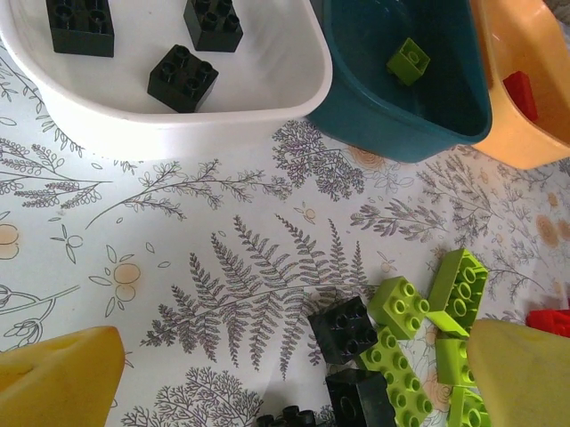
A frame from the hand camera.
Q1. Pretend the robot grabs the green brick at [396, 306] and brings it to the white tray at [276, 79]. Does the gripper carry it left or right in the frame?
A1. left

Q2. Should the white tray at [276, 79] go down or up in the frame in order to reach the green brick at [396, 306]?
A2. down

